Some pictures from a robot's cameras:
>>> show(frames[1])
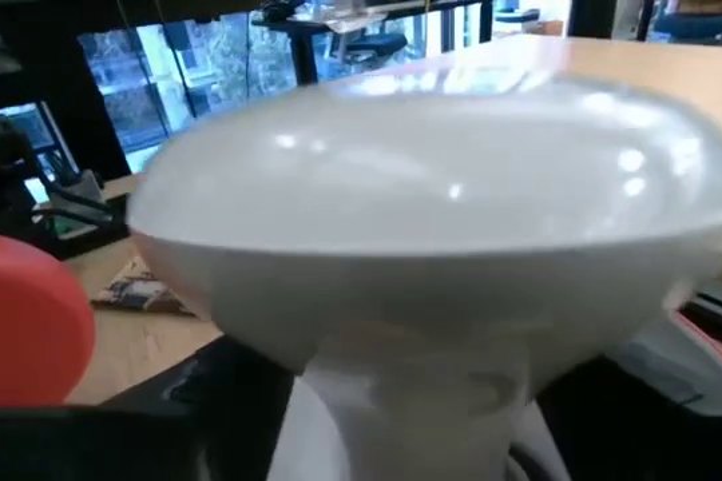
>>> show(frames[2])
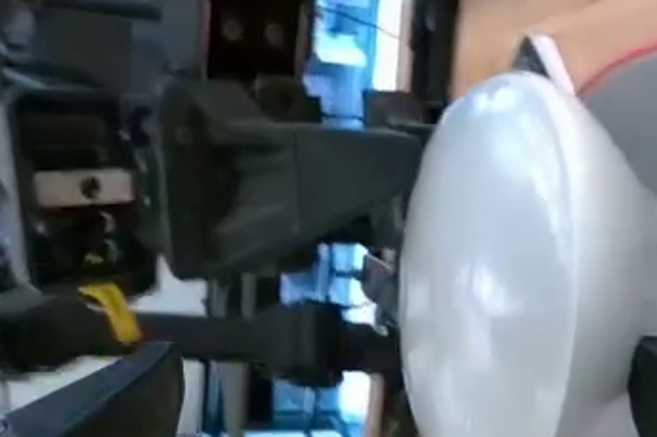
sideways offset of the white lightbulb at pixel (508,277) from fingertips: right: 17 mm
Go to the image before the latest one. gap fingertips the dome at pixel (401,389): 40 mm
